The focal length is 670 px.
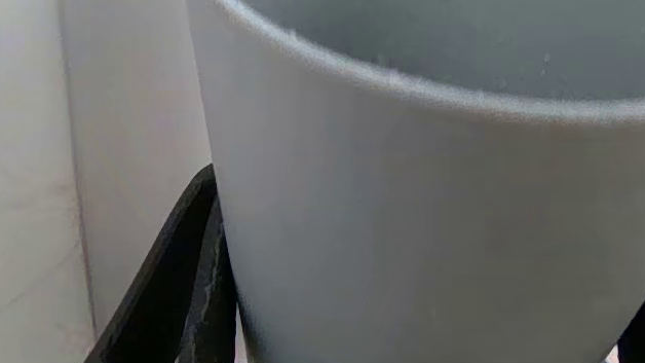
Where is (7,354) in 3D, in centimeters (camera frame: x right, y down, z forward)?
(-5.8, 3.2, 12.5)

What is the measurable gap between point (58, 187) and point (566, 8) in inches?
3.55

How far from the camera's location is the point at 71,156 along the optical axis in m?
0.116

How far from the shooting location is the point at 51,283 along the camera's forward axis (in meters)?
0.124

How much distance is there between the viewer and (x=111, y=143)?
0.406 ft

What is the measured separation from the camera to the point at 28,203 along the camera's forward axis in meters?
0.114

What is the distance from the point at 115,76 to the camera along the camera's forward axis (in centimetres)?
11.9

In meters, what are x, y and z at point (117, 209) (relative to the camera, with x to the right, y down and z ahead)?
(-0.039, 0.005, 0.131)

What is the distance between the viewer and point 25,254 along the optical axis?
0.386ft

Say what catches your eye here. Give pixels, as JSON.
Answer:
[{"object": "cup", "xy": [434, 259]}]

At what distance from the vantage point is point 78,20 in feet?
0.353

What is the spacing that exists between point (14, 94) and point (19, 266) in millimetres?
32

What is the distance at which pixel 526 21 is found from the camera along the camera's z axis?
0.115 meters

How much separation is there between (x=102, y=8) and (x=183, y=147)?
0.041 m
